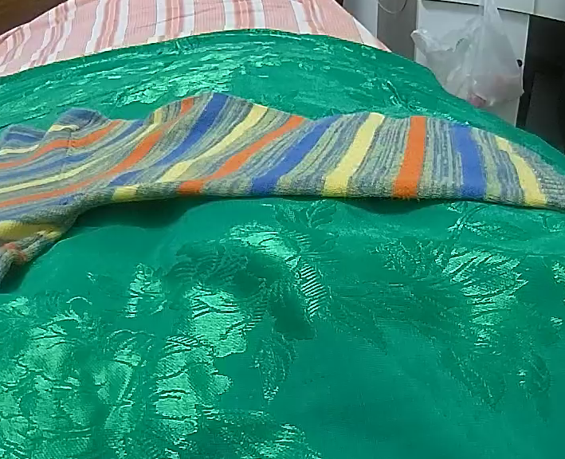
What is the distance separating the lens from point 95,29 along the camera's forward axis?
1.325 metres

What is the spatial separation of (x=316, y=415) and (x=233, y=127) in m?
0.246

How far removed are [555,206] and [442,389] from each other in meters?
0.133

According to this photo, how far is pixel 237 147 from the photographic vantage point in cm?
28.5

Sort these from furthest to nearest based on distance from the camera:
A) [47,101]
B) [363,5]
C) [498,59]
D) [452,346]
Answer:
[363,5] → [498,59] → [47,101] → [452,346]

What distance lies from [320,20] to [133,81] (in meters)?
0.839

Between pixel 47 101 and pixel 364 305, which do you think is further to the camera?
pixel 47 101

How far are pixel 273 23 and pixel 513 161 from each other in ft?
3.849

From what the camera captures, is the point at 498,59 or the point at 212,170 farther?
the point at 498,59

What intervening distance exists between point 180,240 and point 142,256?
17 millimetres

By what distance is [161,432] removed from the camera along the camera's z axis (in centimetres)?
11.2

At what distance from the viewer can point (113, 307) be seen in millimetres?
162

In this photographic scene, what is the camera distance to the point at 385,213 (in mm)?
211

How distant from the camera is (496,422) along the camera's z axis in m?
0.106

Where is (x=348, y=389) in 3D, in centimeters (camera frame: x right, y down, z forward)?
(1.7, 4.1, 12.1)

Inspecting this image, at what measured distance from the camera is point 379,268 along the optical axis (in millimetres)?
162

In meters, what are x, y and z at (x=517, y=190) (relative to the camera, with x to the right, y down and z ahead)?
(0.110, -0.022, 0.215)

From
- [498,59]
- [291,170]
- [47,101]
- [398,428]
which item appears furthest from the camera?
[498,59]

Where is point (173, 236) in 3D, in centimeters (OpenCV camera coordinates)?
(-4.5, 0.2, 20.2)

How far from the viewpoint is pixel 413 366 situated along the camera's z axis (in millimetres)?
126

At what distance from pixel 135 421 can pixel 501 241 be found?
143 millimetres

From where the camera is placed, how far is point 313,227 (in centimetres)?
19.4

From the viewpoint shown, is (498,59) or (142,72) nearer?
(142,72)
